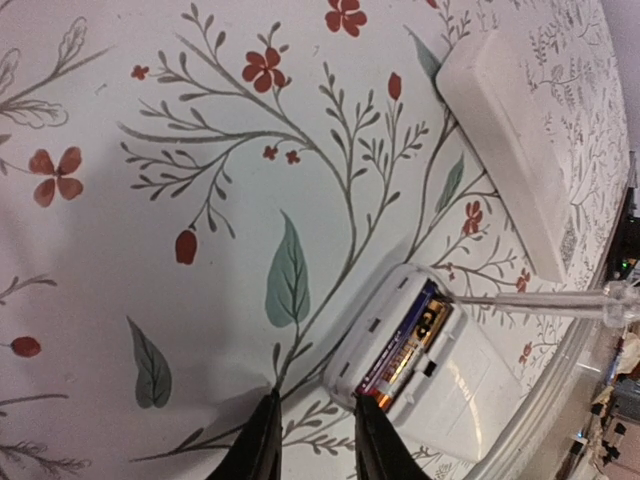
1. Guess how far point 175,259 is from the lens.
77 mm
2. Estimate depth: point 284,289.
94 mm
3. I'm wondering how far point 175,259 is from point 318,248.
40 mm
